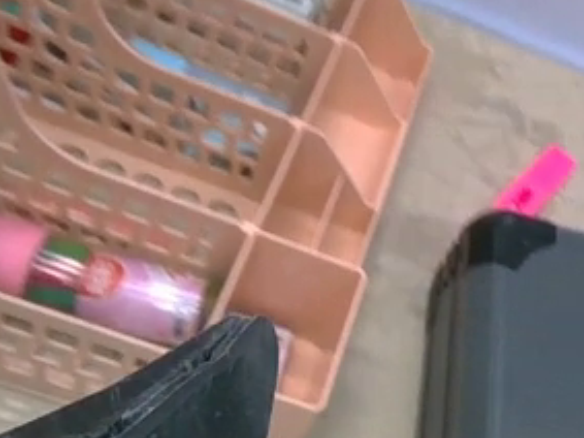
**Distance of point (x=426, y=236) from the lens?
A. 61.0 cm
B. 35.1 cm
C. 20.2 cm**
A.

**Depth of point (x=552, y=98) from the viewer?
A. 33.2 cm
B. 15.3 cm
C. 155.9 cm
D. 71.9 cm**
D.

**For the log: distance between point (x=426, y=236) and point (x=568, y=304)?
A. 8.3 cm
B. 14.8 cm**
B.

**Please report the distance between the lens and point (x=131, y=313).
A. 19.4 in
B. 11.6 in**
A.

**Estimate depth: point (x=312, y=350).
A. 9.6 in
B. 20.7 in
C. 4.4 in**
B.

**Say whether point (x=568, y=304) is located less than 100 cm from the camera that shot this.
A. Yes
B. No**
A.

